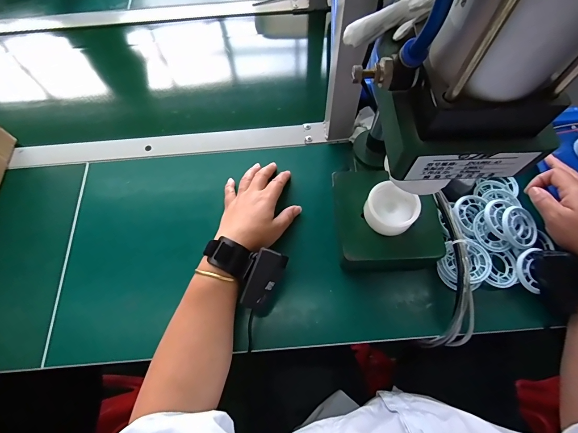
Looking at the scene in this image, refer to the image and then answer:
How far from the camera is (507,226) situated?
0.400 m

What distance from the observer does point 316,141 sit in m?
0.494

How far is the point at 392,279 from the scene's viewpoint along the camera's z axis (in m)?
0.411

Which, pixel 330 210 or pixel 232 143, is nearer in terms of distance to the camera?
pixel 330 210

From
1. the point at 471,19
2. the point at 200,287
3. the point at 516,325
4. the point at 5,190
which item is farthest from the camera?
the point at 5,190

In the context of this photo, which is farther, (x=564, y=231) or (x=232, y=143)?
(x=232, y=143)

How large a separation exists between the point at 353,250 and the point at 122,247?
32.5 cm

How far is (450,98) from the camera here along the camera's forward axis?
0.558ft

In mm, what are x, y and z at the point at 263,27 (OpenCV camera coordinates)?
(-64, -469, 754)

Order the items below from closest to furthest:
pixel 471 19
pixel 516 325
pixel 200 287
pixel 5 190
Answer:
pixel 471 19, pixel 200 287, pixel 516 325, pixel 5 190

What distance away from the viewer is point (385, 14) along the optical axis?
0.742ft

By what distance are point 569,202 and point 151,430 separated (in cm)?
51.9

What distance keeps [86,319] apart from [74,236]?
119 millimetres

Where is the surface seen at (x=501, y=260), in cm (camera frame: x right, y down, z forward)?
(28.4, 5.9, 40.6)

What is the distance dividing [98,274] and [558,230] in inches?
23.61

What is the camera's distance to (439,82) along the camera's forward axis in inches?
6.95

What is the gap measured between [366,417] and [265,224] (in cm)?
23.6

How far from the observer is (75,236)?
0.436 metres

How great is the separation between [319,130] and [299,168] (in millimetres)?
76

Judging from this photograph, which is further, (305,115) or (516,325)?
(305,115)

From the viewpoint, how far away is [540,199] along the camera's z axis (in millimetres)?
398

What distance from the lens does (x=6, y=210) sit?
470mm

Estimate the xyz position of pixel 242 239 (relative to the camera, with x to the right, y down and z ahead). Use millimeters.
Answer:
(-55, 27, 356)
